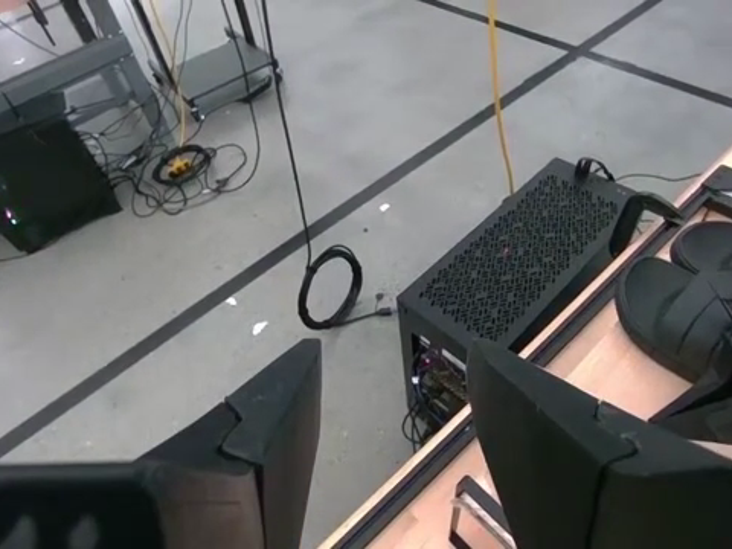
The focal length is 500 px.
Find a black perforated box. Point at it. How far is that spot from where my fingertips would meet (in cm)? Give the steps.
Where the fingertips would meet: pixel (400, 365), depth ≈ 11.0 cm
Black perforated box: pixel (494, 290), depth ≈ 100.4 cm
Forward = object depth − fingertip depth = 100.4 − 11.0 = 89.4 cm
Right of the fingertips ≈ 27.5 cm
Down from the fingertips ≈ 0.5 cm
Straight-line distance = √(forward² + right² + down²) = √(89.4² + 27.5² + 0.5²) = 93.5 cm
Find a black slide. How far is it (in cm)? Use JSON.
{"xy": [674, 317], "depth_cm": 41.4}
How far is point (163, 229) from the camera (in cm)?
213.2
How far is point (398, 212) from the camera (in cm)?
202.1
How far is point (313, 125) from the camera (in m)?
2.484
